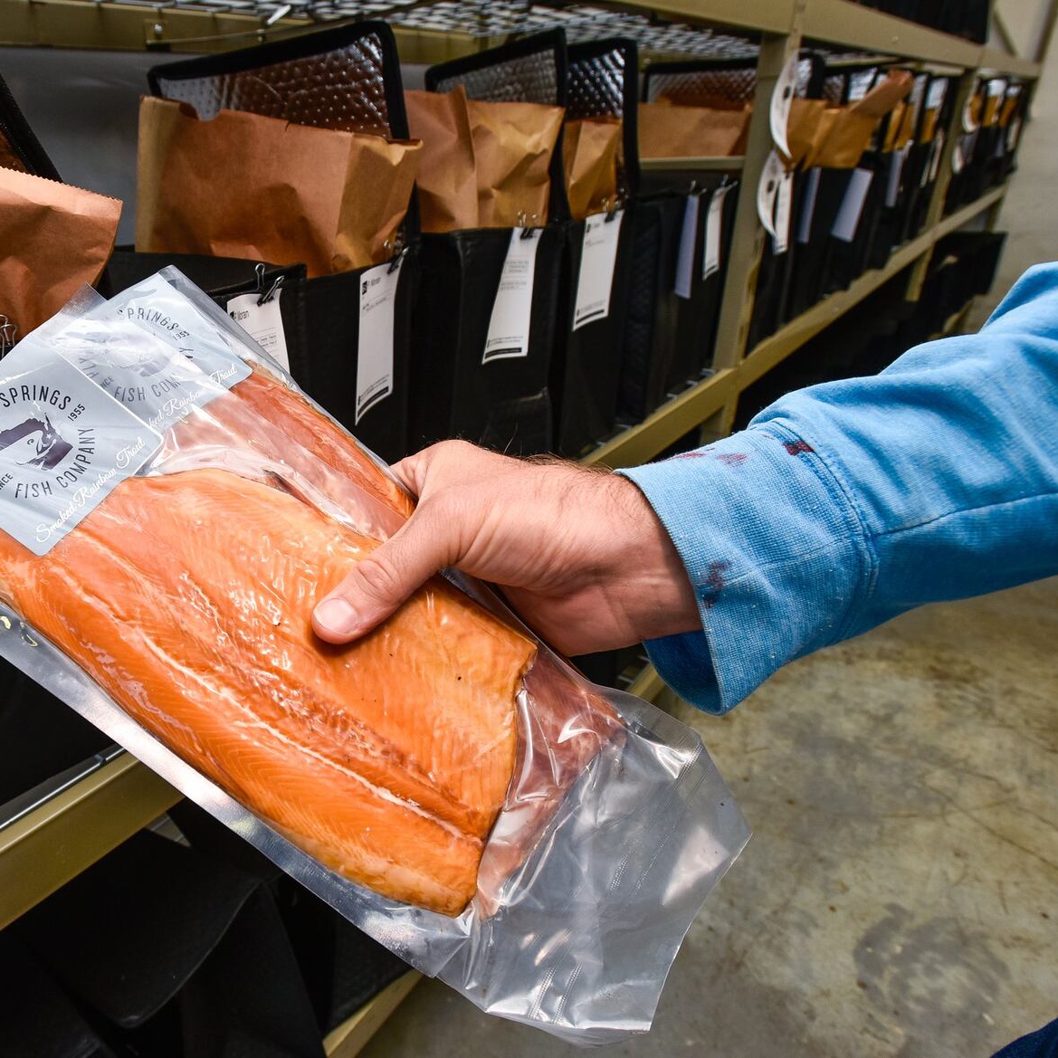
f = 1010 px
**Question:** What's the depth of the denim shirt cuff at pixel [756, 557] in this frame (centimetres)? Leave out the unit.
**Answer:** 45.3

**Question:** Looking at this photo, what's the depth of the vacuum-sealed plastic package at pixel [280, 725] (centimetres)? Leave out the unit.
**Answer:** 38.6

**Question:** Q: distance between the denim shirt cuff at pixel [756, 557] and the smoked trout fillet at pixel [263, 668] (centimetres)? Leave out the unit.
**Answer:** 22.3

